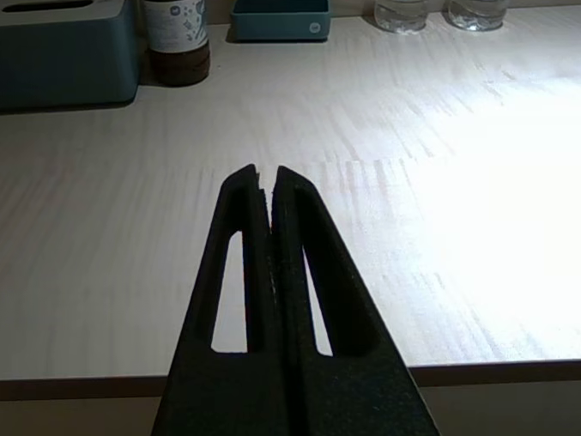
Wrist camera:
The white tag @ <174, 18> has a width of 57mm.
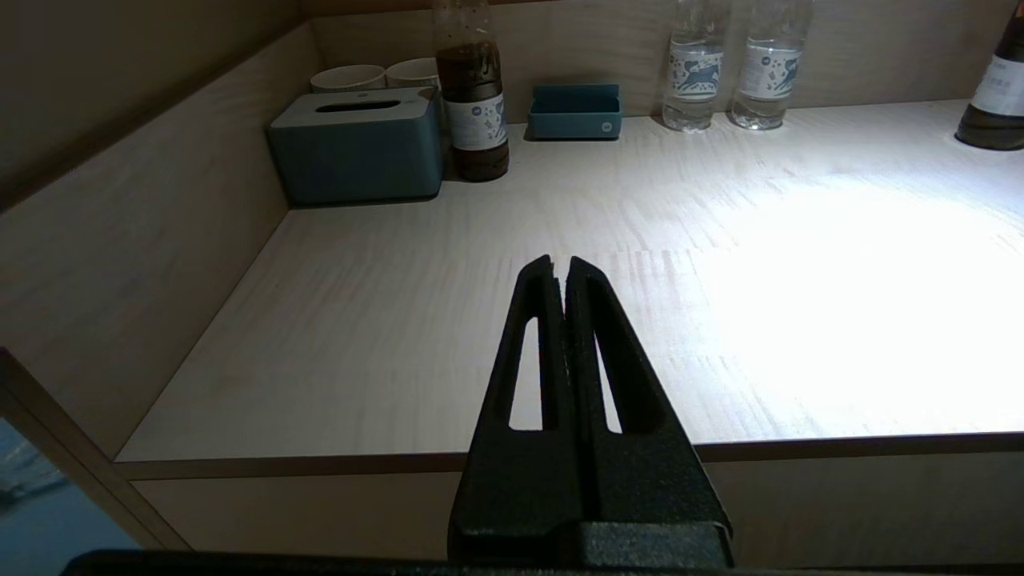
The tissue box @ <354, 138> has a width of 167mm.
